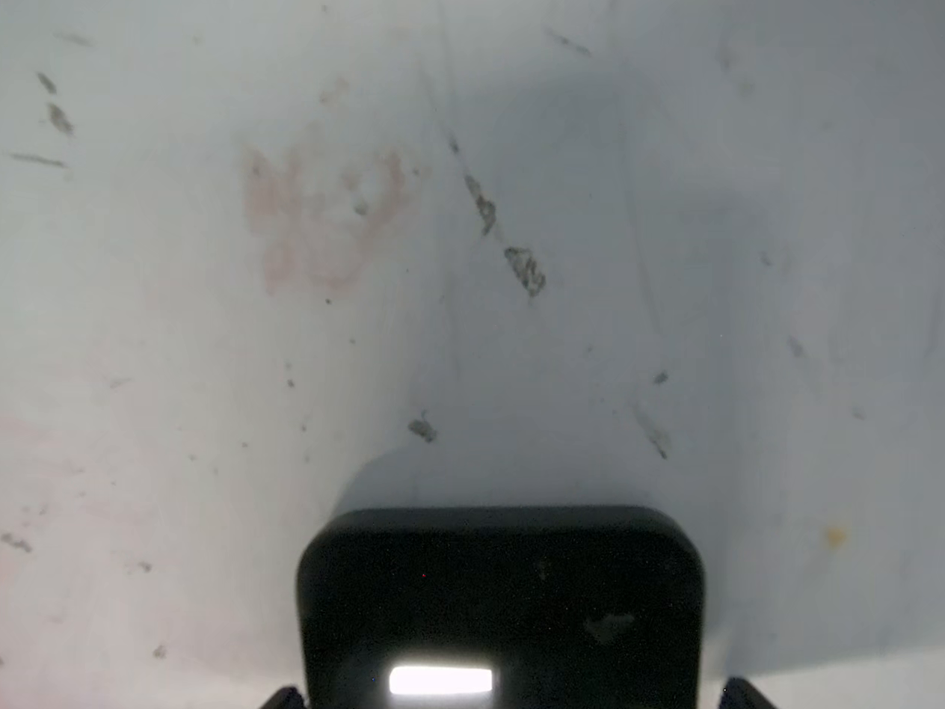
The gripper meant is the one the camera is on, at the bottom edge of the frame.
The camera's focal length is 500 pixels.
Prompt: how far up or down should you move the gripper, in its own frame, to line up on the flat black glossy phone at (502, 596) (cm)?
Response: up: 2.0 cm

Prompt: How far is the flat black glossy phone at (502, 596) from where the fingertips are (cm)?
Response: 2.1 cm

